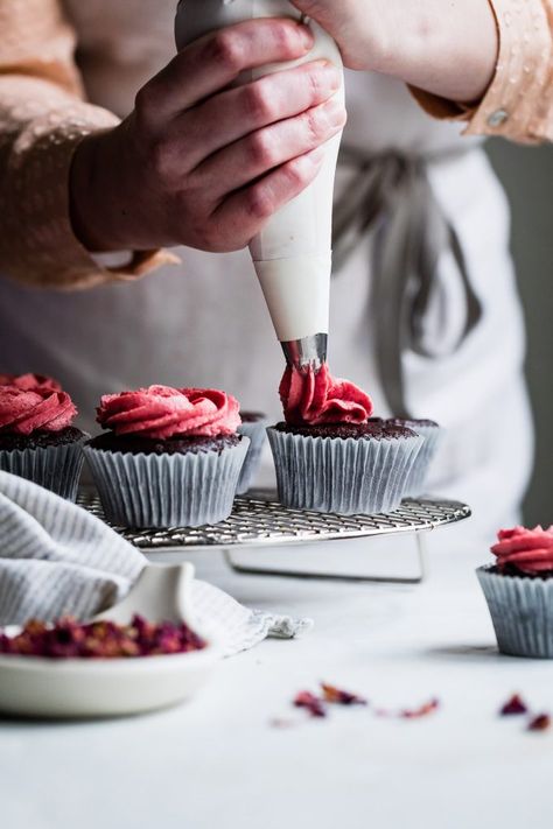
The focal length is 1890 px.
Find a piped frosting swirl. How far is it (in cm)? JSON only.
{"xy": [169, 413], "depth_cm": 81.4}
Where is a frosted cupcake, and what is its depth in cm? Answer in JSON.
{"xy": [167, 456], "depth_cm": 81.3}
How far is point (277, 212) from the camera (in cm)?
74.9
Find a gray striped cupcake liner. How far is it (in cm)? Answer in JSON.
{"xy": [167, 486], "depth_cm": 81.8}
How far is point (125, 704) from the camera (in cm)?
62.8
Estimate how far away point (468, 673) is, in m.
0.688
